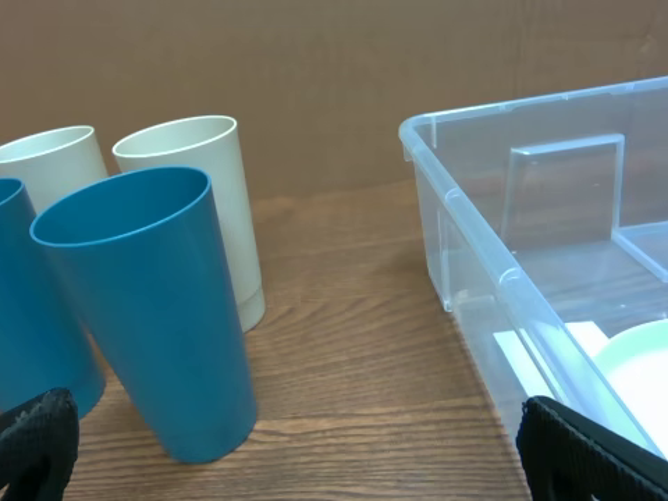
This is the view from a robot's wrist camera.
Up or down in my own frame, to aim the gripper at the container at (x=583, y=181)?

Down.

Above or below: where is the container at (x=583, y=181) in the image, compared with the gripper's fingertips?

Above.

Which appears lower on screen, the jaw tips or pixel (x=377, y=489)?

Pixel (x=377, y=489).

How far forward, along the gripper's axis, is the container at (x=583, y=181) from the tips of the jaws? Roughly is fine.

~287 mm.

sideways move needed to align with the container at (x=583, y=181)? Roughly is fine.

232 mm to the right.

